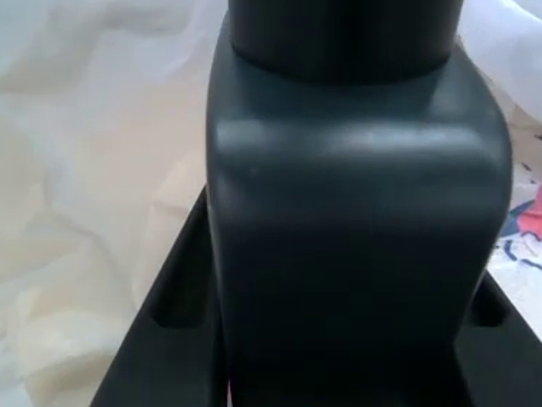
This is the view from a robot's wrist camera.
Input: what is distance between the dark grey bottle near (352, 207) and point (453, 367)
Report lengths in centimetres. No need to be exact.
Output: 4 cm.
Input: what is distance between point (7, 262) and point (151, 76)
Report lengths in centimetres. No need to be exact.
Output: 6 cm.
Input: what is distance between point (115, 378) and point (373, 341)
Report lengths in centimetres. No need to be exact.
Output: 4 cm.
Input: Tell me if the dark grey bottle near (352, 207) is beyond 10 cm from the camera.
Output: No.
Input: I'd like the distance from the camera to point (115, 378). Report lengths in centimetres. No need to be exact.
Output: 7 cm.
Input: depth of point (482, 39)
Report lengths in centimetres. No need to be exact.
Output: 17 cm.
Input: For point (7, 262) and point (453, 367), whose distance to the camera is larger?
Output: Point (7, 262).
